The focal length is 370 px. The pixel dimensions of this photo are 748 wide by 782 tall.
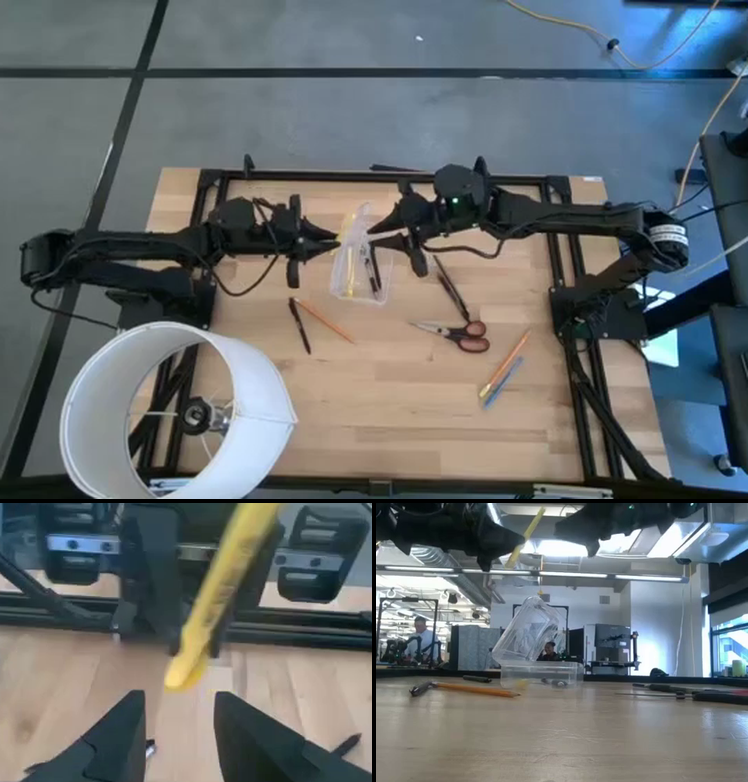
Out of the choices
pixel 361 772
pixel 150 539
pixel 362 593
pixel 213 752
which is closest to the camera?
pixel 361 772

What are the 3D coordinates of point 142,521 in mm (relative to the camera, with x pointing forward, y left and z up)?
(199, 23, 64)

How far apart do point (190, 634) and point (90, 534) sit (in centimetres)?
9.5

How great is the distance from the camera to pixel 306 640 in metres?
0.60

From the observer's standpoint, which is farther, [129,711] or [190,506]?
[190,506]

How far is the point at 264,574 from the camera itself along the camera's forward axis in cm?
20.9

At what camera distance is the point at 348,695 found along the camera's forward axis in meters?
0.52

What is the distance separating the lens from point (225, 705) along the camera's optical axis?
0.322 ft

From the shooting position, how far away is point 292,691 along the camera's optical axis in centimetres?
51.8

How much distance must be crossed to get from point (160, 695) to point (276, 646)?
0.690 ft

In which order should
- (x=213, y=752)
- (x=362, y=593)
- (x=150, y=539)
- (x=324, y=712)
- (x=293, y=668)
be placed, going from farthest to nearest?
(x=362, y=593) > (x=293, y=668) > (x=324, y=712) > (x=213, y=752) > (x=150, y=539)

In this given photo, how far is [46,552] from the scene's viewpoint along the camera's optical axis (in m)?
0.21

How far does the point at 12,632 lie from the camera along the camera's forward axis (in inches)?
23.43

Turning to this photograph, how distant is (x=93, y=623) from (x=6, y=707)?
0.20m

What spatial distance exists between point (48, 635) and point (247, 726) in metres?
0.56

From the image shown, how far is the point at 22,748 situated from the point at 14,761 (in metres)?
0.02

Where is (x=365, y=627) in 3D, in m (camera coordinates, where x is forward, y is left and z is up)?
(0.626, -0.284, 0.023)

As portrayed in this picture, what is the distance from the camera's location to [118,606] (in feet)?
2.02

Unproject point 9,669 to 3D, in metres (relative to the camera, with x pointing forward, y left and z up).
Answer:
(0.522, 0.259, -0.040)

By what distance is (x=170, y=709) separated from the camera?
0.48 metres

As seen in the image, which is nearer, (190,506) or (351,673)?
(190,506)

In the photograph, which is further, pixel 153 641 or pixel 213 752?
pixel 153 641
